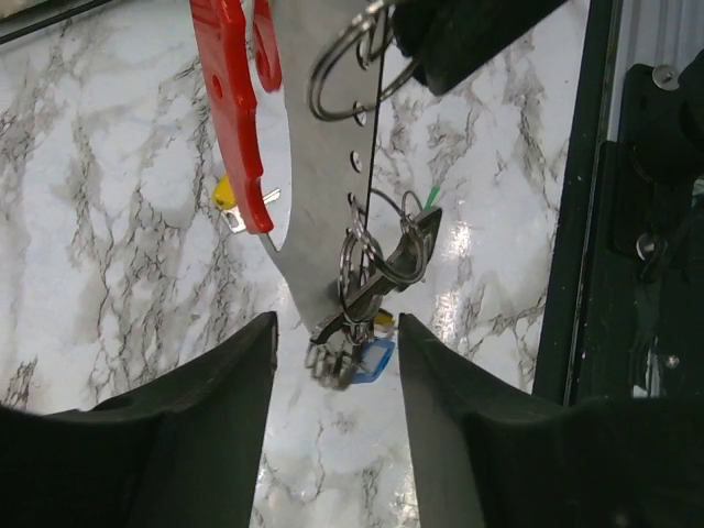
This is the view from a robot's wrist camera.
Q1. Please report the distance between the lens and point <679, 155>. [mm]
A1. approx. 355 millimetres

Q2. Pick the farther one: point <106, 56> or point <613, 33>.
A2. point <613, 33>

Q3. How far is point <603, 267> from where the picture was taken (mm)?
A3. approx. 377 millimetres

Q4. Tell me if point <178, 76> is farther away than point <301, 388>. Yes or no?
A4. yes

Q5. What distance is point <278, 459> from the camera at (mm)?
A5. approx. 317 millimetres

